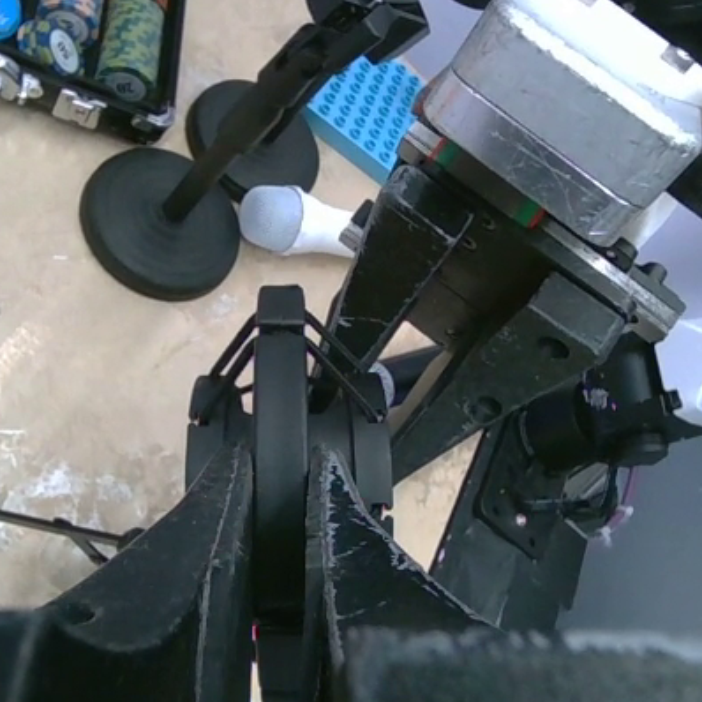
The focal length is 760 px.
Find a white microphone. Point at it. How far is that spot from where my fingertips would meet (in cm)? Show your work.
Where the fingertips would meet: at (282, 459), depth: about 14.8 cm
White microphone: at (288, 223), depth: about 52.1 cm
Forward = object depth - fingertip depth = 52.1 - 14.8 = 37.3 cm
Right of the fingertips: about -1.6 cm
Down from the fingertips: about -10.1 cm
Total distance = sqrt(forward^2 + right^2 + down^2) = sqrt(37.3^2 + (-1.6)^2 + (-10.1)^2) = 38.7 cm
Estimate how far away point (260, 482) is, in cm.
12.4
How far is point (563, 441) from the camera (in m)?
0.587
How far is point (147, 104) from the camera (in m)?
0.500
